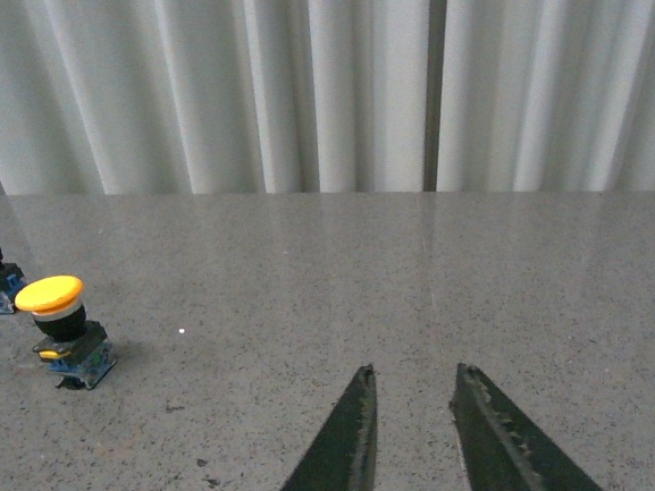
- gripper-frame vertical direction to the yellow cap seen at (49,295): down
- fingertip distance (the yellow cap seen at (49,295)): 280 millimetres
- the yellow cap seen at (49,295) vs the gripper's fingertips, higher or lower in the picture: higher
